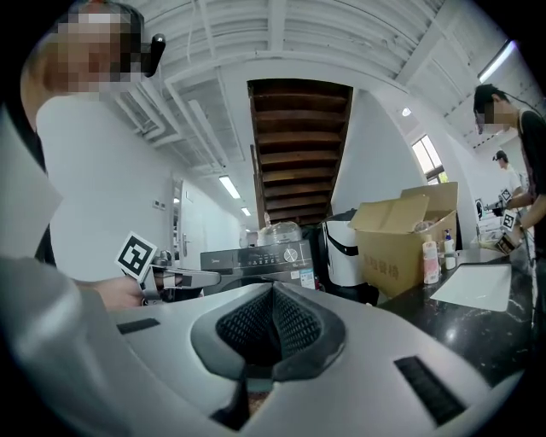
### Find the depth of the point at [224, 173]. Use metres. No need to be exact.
It's roughly 2.39 metres from the lens.

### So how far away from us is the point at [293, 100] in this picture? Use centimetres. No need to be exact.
Approximately 117 centimetres.

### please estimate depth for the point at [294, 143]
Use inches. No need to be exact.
The camera is 61 inches from the point at [294, 143].

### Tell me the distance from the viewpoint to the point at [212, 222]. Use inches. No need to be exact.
Roughly 112 inches.

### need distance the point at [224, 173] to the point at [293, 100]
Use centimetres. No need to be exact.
Just about 177 centimetres.

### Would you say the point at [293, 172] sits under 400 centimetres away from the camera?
yes

